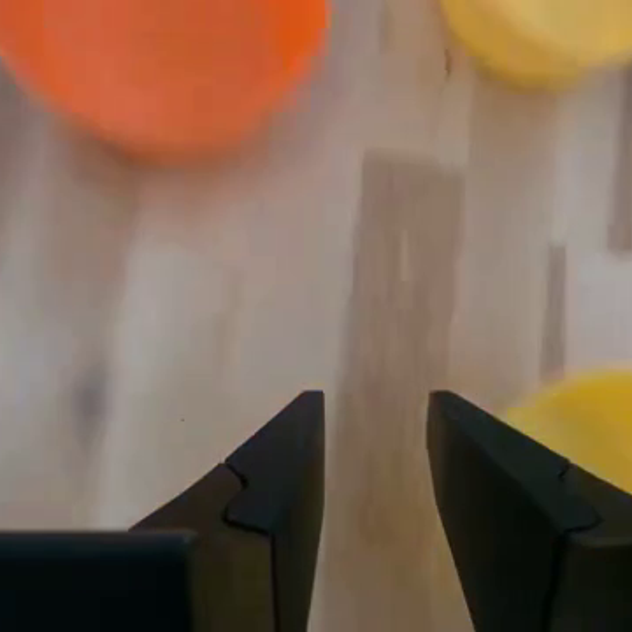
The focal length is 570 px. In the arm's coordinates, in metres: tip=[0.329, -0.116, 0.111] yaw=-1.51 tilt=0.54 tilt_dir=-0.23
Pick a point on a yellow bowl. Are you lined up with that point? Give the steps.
Yellow bowl: pixel (618, 420)
Spot straight below the gripper: (300, 420)
Offset right in the picture ≈ 0.140 m
Offset up in the picture ≈ -0.001 m
Picture right, in the arm's axes = (cos(yaw), sin(yaw)) = (cos(-1.51), sin(-1.51)) = (0.061, -0.998)
Picture up, in the arm's axes = (-sin(yaw), cos(yaw)) = (0.998, 0.061)
Move = offset right × picture right + offset up × picture up = 0.140 × (0.061, -0.998) + (-0.001) × (0.998, 0.061) = (0.008, -0.140) m
Target = tip + move = (0.329, -0.116) + (0.008, -0.140) = (0.337, -0.256) m
Length of the move = √(0.008² + (-0.140)²) = 0.140 m
Lined up (within 0.02 m)? 0.140 ≥ 0.02, so no
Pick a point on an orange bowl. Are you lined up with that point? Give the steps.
Orange bowl: pixel (171, 72)
Spot straight below the gripper: (300, 420)
Offset right in the picture ≈ -0.057 m
Offset up in the picture ≈ 0.140 m
Picture right, in the arm's axes = (cos(yaw), sin(yaw)) = (cos(-1.51), sin(-1.51)) = (0.061, -0.998)
Picture up, in the arm's axes = (-sin(yaw), cos(yaw)) = (0.998, 0.061)
Move = offset right × picture right + offset up × picture up = -0.057 × (0.061, -0.998) + 0.140 × (0.998, 0.061) = (0.136, 0.065) m
Target = tip + move = (0.329, -0.116) + (0.136, 0.065) = (0.465, -0.051) m
Length of the move = √(0.136² + 0.065²) = 0.151 m
Lined up (within 0.02 m)? 0.151 ≥ 0.02, so no
